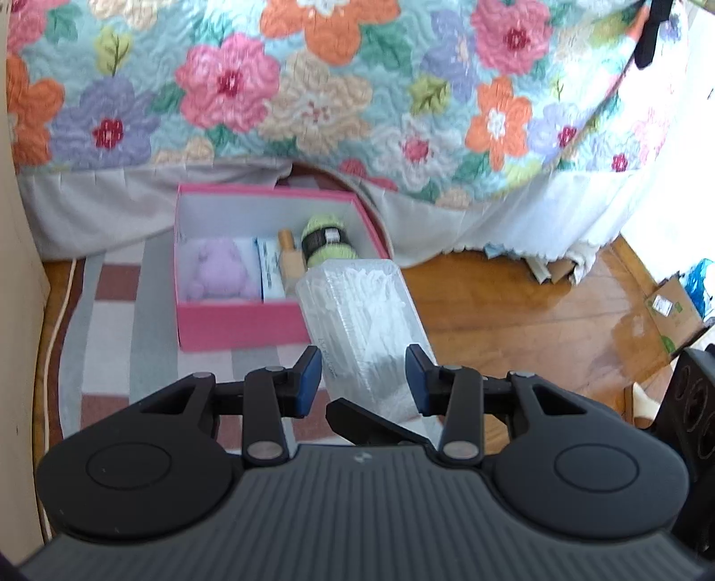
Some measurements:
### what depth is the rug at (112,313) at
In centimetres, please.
about 35.5 cm

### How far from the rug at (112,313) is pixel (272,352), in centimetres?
about 23.2 cm

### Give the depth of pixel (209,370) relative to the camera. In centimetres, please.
about 37.4 cm

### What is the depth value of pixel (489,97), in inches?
about 18.3 in

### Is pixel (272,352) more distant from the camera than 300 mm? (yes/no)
yes

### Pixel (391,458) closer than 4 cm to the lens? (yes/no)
no

